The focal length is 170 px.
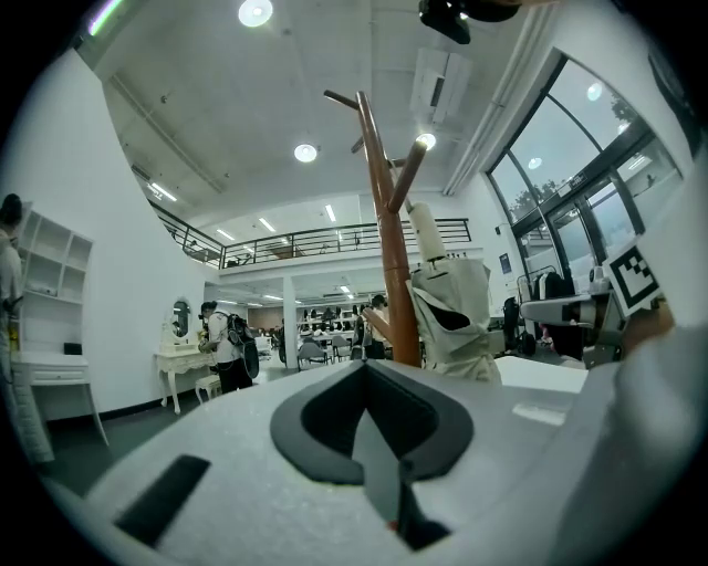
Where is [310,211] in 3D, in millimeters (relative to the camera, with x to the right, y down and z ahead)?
(-1880, -2757, 6192)

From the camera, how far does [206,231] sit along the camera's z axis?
6137 millimetres

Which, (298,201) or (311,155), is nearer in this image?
(311,155)

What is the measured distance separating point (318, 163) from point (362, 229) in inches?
96.33

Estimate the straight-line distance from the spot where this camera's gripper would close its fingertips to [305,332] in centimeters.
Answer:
423.6

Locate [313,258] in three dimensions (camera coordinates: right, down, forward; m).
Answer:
(-1.100, -0.574, 4.053)

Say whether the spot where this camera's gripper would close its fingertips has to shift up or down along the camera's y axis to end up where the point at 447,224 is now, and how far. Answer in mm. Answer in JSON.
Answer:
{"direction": "up", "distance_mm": 1721}

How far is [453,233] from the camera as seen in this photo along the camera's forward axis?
4432 millimetres

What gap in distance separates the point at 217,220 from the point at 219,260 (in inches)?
77.80

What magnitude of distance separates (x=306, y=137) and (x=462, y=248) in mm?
5131

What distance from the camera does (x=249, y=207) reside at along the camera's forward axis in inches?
195.37

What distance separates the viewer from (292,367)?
12.092 feet

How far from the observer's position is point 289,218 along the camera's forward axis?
6.401m

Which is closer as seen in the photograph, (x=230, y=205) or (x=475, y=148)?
(x=475, y=148)

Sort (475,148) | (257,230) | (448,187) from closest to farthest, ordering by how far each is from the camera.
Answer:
(475,148) → (448,187) → (257,230)

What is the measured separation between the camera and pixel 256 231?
22.625ft

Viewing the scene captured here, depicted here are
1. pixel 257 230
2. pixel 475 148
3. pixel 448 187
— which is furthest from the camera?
pixel 257 230

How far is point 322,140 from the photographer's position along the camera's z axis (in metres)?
3.701

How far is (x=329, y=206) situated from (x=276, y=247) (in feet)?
8.556

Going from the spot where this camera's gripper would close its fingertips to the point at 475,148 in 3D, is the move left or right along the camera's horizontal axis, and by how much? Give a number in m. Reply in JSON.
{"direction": "right", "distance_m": 2.896}

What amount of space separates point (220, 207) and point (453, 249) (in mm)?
7857

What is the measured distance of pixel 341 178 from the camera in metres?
4.700

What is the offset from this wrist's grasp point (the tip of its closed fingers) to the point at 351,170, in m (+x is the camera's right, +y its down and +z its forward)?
(-0.209, -3.434, 4.444)

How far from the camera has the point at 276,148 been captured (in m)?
3.667

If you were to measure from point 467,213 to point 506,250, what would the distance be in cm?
180.2

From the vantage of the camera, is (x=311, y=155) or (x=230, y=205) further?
(x=230, y=205)

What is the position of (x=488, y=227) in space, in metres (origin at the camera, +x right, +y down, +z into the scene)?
(3.414, -1.414, 3.600)
